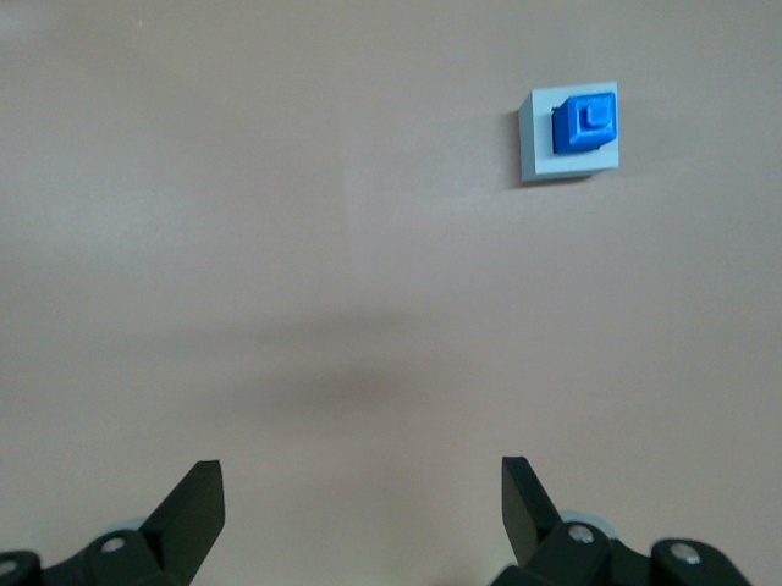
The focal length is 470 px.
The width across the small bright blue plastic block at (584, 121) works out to 6.0 cm.
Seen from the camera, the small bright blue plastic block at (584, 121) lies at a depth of 47.2 cm.
